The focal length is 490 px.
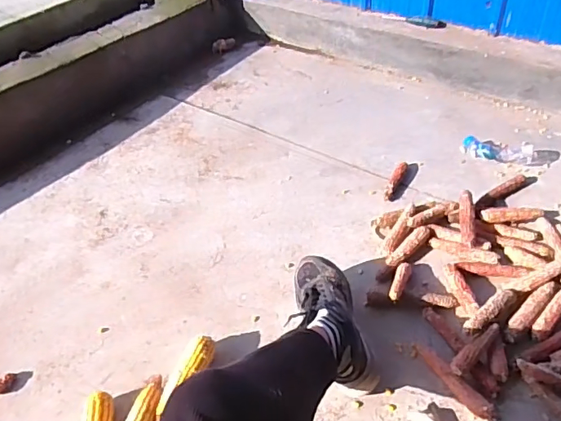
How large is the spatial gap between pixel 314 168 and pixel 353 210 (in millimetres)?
198

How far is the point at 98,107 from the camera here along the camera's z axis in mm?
1527

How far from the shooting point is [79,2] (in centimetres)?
203.4

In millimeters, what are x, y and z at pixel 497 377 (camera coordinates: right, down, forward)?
(374, 287, 841)

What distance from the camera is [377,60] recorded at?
1.675m

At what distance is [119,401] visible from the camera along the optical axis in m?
0.848

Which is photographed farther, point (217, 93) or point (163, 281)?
point (217, 93)

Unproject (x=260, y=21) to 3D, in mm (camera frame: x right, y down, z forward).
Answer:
(-76, -721, 1889)

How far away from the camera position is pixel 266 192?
125.8 cm

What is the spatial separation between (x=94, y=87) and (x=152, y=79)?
0.214 metres

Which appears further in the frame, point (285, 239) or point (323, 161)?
point (323, 161)

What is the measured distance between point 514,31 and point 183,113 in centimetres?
103.6

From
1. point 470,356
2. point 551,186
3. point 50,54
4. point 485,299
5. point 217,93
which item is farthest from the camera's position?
point 217,93

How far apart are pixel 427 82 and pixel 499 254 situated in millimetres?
748

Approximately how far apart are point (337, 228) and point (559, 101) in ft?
2.678

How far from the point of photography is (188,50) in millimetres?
1778

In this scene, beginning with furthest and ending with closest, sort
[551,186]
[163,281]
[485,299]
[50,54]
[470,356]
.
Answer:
1. [50,54]
2. [551,186]
3. [163,281]
4. [485,299]
5. [470,356]

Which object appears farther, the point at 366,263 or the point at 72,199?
the point at 72,199

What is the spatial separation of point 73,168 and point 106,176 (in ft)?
0.408

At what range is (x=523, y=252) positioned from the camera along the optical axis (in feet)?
3.392

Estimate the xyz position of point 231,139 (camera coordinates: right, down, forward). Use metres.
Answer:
(-0.142, -0.206, 1.433)

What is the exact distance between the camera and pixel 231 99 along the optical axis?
5.239 feet

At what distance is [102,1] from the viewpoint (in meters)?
2.102
